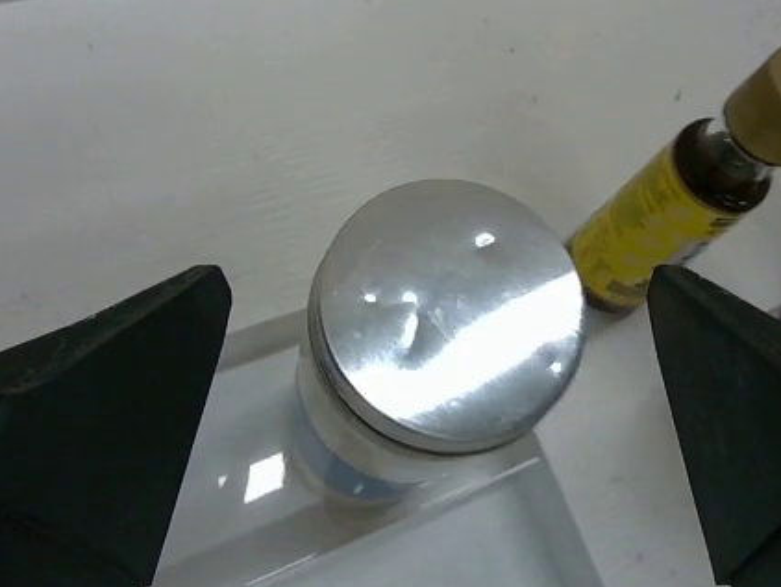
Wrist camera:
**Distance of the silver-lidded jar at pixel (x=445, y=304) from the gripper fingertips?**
5 mm

